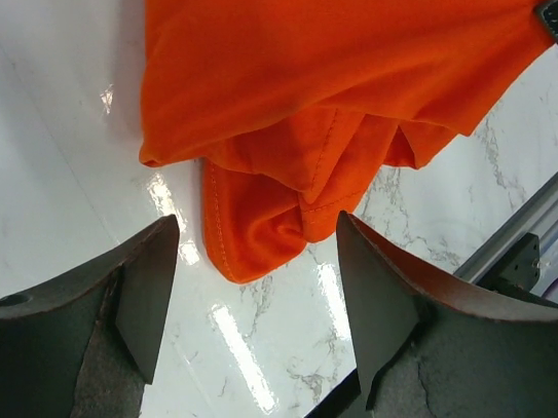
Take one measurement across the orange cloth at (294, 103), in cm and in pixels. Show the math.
Physical span ≈ 14.4 cm
Endpoints: (142, 103), (492, 103)
Span in the image = 492 - 142 = 350 px
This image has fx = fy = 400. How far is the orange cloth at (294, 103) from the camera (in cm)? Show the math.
Distance from the camera = focal length × physical span / span in the image = 400 × 14.4 / 350 = 16.5 cm
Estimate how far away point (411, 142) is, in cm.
20.0
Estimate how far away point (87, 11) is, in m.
0.169
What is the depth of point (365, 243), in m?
0.109
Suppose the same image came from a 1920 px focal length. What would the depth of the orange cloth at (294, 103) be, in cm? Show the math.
Distance from the camera = focal length × physical span / span in the image = 1920 × 14.4 / 350 = 79.0 cm
